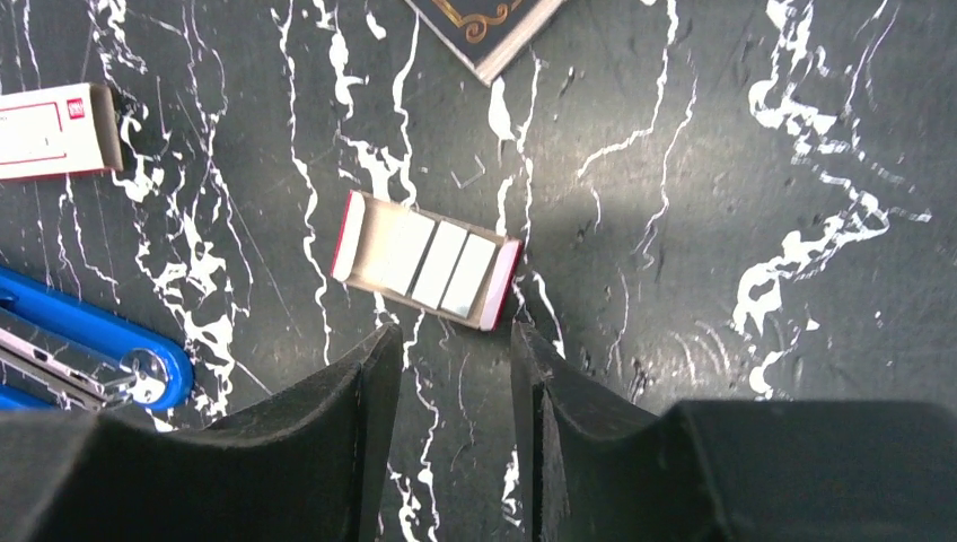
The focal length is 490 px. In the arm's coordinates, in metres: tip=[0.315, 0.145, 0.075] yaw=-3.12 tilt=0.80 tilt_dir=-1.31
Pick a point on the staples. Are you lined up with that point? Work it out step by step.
Staples: at (446, 269)
Going straight down, the gripper lands at: (488, 306)
Error right in the image ≈ -0.019 m
Error up in the image ≈ 0.014 m
Image right, in the arm's axes = (cos(yaw), sin(yaw)) = (cos(-3.12), sin(-3.12)) = (-1.000, -0.022)
Image up, in the arm's axes = (-sin(yaw), cos(yaw)) = (0.022, -1.000)
Move = error right · image right + error up · image up = -0.019 · (-1.000, -0.022) + 0.014 · (0.022, -1.000) = (0.019, -0.014) m
Target = tip + move = (0.315, 0.145) + (0.019, -0.014) = (0.334, 0.131) m
Length of the move = √(0.019² + (-0.014)²) = 0.024 m
Lined up (within 0.02 m)? 0.024 ≥ 0.02, so no
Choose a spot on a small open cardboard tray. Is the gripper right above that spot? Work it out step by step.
Small open cardboard tray: at (352, 243)
Going straight down, the gripper lands at: (488, 306)
Error right in the image ≈ -0.059 m
Error up in the image ≈ 0.025 m
Image right, in the arm's axes = (cos(yaw), sin(yaw)) = (cos(-3.12), sin(-3.12)) = (-1.000, -0.022)
Image up, in the arm's axes = (-sin(yaw), cos(yaw)) = (0.022, -1.000)
Move = error right · image right + error up · image up = -0.059 · (-1.000, -0.022) + 0.025 · (0.022, -1.000) = (0.060, -0.024) m
Target = tip + move = (0.315, 0.145) + (0.060, -0.024) = (0.375, 0.121) m
Length of the move = √(0.060² + (-0.024)²) = 0.065 m
Lined up (within 0.02 m)? 0.065 ≥ 0.02, so no
